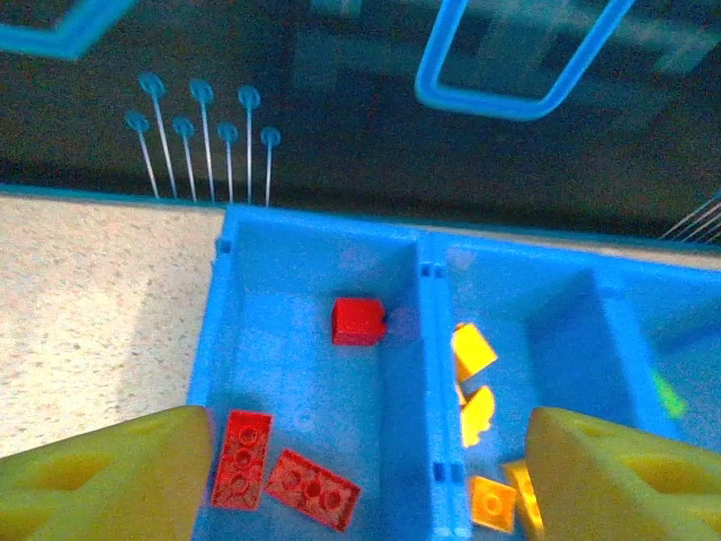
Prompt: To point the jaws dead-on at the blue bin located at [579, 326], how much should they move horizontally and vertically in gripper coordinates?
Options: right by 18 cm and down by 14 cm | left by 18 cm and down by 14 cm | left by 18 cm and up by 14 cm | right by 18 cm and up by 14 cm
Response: right by 18 cm and down by 14 cm

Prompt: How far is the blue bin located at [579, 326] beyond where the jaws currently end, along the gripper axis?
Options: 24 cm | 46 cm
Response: 24 cm

